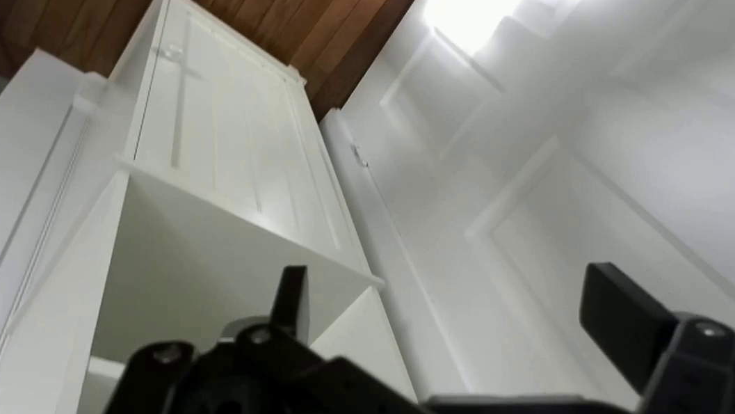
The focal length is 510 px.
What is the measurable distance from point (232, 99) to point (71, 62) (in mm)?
631

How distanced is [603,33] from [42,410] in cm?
89.1

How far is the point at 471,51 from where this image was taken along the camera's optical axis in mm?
1128

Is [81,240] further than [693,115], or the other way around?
[693,115]

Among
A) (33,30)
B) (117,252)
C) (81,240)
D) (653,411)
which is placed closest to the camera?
(653,411)

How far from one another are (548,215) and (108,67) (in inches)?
45.04

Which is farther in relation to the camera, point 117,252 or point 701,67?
point 701,67

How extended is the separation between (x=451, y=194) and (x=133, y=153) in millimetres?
606

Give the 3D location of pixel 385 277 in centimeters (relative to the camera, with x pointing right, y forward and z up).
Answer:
(3.7, 104.8, -14.7)

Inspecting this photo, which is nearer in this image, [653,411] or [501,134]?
[653,411]

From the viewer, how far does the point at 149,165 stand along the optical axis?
56.0 centimetres

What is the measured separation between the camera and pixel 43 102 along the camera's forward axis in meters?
1.10

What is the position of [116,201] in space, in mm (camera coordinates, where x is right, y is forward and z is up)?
(-247, 494, 5)

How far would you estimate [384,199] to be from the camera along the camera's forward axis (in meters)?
1.19

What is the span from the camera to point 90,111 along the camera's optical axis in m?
1.19

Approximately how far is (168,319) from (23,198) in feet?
1.37

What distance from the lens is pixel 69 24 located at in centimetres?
122.9

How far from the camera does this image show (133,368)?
0.10 metres

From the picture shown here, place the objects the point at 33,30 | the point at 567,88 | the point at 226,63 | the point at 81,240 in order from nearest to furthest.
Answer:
the point at 81,240, the point at 567,88, the point at 226,63, the point at 33,30

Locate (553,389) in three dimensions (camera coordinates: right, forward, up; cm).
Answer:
(24.1, 66.7, -23.9)

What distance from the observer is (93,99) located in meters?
1.23

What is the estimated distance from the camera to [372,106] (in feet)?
4.64

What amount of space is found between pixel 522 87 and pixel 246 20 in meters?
0.77
